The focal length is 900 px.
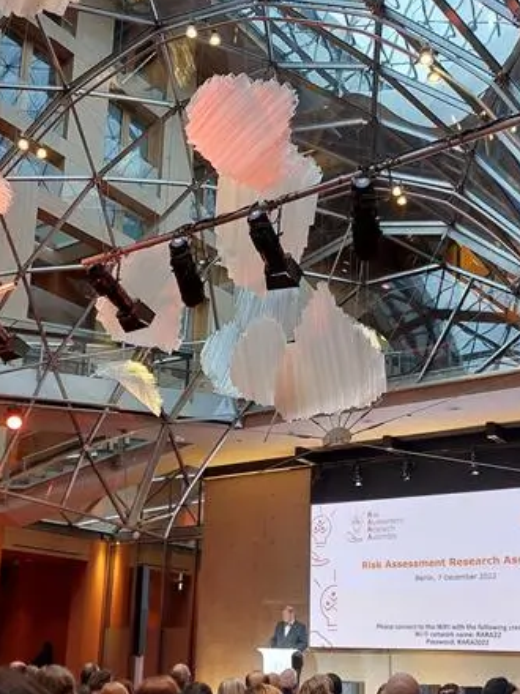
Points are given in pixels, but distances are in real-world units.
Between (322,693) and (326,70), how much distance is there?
10.3 meters

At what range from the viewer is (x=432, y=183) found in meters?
13.9

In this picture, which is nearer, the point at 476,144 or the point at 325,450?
the point at 476,144

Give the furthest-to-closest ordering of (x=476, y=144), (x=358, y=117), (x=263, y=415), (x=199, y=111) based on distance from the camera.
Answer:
(x=263, y=415), (x=358, y=117), (x=476, y=144), (x=199, y=111)

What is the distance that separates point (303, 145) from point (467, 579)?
8.25m

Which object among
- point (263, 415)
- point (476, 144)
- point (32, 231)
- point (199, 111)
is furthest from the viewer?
point (32, 231)

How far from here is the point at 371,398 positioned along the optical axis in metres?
7.01

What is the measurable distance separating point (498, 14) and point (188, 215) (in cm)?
1249

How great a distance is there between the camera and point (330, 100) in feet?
47.7

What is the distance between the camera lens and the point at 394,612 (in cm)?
1679

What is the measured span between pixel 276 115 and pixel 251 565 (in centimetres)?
1596

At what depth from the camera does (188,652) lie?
2828cm

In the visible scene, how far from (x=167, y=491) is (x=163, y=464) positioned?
458cm

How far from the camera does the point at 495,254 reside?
14658mm

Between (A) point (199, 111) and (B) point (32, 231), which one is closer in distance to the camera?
(A) point (199, 111)

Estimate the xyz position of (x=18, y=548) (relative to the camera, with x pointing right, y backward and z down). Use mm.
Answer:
(-6670, -24499, 5545)

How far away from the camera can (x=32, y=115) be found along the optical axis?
2397cm

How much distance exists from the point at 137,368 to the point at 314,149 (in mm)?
5919

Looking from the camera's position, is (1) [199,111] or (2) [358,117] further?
(2) [358,117]

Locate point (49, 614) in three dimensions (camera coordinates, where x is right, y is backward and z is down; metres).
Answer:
(-6.66, -27.99, 8.46)

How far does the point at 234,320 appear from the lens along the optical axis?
25.2ft

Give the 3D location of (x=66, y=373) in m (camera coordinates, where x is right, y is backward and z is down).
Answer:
(-3.47, -16.16, 0.48)

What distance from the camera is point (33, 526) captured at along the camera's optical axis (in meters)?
25.0
